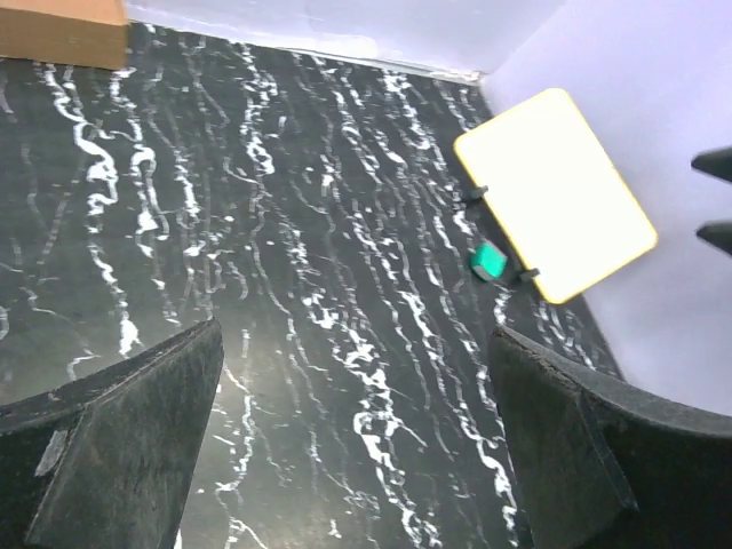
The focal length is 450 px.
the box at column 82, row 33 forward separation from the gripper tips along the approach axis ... 35.8 cm
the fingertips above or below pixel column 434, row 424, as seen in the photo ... above
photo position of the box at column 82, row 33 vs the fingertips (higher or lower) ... higher
